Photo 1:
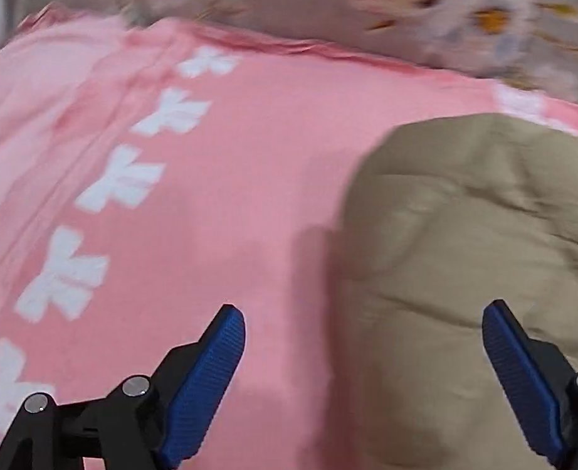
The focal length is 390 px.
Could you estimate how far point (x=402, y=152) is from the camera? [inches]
It's roughly 11.2 inches from the lens.
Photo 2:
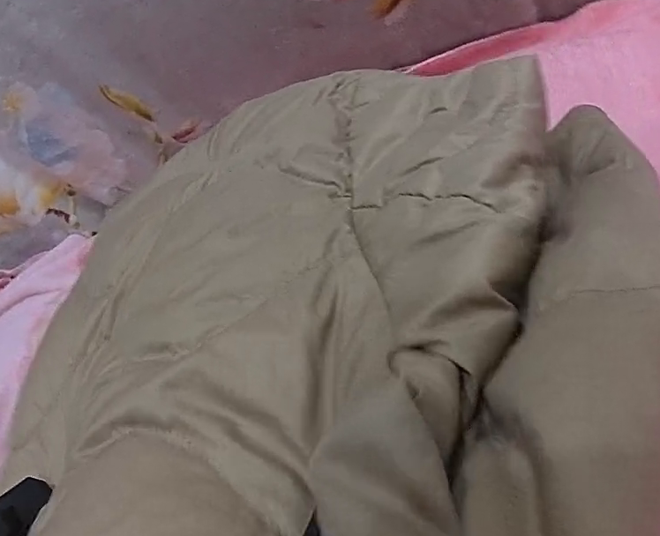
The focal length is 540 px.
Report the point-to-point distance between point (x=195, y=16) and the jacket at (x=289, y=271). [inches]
15.0 inches or so.
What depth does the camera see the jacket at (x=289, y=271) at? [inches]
It's roughly 6.5 inches from the lens.
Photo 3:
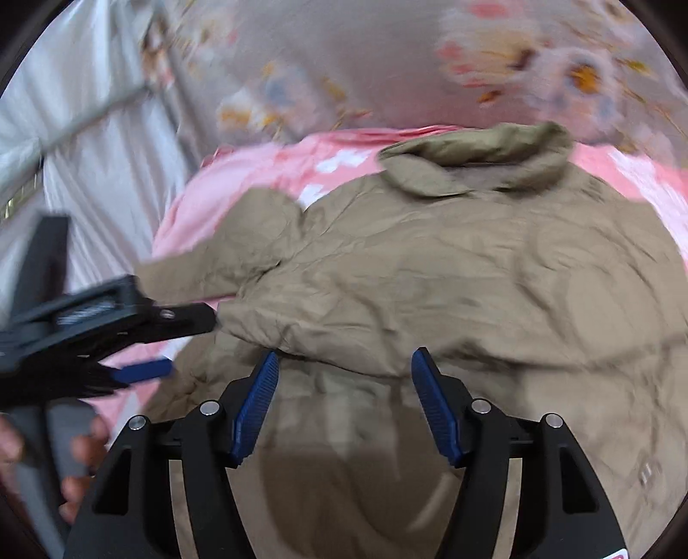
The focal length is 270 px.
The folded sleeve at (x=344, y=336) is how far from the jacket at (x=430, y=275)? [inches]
3.2 inches
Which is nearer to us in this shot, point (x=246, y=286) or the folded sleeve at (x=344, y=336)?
The folded sleeve at (x=344, y=336) is closer.
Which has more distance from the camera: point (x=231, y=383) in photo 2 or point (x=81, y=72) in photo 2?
Point (x=81, y=72) in photo 2 lies farther out.
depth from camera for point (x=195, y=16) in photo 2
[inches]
Maybe 17.6 inches.
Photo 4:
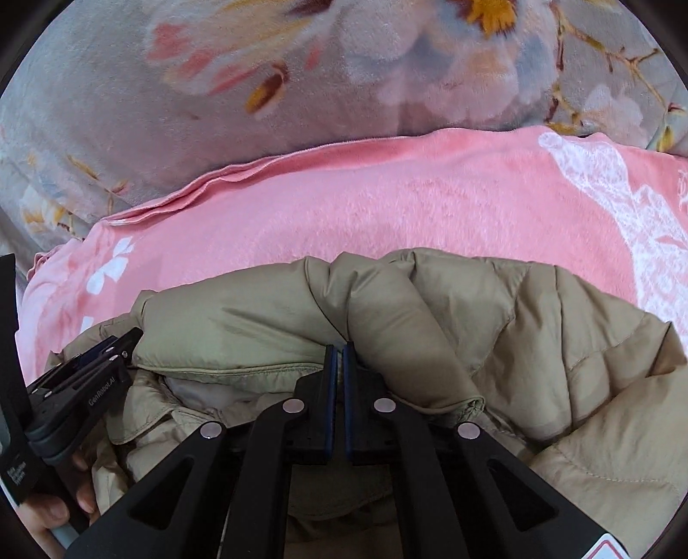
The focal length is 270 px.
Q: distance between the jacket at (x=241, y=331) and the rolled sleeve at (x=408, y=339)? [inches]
Best guess: 2.9 inches.
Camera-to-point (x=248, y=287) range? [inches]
About 4.6 inches from the camera.
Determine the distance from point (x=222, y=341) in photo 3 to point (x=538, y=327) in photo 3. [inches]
10.1 inches
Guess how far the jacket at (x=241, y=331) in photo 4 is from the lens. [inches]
Maybe 4.4 inches.
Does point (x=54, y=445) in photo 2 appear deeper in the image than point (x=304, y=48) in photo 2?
nope
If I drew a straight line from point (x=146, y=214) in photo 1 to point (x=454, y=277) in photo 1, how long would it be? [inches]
I'd say 13.4 inches.
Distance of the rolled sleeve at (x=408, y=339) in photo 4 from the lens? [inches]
Somewhere near 3.4 inches.
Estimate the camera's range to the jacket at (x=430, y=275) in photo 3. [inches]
7.8 inches, roughly.
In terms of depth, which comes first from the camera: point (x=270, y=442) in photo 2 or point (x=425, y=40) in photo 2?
Point (x=270, y=442) in photo 2, I think.
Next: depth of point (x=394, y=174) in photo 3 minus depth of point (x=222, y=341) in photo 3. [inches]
The gap is 3.1 inches.
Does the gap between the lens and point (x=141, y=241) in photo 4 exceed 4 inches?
yep
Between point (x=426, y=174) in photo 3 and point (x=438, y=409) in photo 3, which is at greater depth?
point (x=426, y=174) in photo 3
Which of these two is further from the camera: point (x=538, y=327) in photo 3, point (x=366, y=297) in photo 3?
That's point (x=366, y=297) in photo 3.
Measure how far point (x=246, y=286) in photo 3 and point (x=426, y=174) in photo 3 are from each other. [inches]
Close to 9.7 inches.
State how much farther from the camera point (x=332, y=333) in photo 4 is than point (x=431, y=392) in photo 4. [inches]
Around 1.3 inches deeper.
